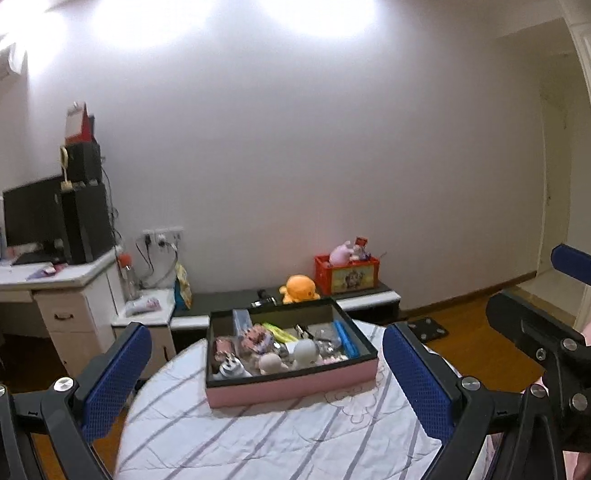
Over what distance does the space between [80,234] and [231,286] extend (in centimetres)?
88.0

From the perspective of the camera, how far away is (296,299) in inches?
53.59

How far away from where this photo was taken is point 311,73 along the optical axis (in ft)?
4.625

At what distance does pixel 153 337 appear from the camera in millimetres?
1125

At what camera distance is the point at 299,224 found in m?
1.581

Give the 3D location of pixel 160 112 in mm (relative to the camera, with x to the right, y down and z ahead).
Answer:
(-711, -696, 1269)

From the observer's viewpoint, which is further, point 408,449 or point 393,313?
point 393,313

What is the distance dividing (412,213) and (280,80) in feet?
3.814

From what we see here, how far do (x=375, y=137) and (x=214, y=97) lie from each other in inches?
37.83

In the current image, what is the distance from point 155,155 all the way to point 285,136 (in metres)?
0.711

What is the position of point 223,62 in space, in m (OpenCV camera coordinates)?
(-0.373, -0.989, 1.286)

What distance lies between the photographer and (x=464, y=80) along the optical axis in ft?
5.410

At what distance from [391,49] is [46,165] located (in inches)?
91.81

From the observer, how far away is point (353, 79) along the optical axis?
4.827ft

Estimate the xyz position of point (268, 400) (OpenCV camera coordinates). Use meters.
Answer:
(-0.037, 0.251, 0.385)

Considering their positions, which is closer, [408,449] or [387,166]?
[408,449]

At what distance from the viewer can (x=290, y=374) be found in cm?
38.5

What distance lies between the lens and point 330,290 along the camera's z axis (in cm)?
147.2

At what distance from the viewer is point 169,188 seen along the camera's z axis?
1.371 metres

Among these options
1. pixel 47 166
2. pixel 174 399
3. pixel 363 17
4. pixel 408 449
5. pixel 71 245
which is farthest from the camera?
pixel 363 17

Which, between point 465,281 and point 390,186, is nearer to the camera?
point 390,186

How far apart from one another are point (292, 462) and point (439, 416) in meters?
0.308

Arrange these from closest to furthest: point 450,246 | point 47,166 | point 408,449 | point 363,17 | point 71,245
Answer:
point 408,449, point 71,245, point 47,166, point 363,17, point 450,246
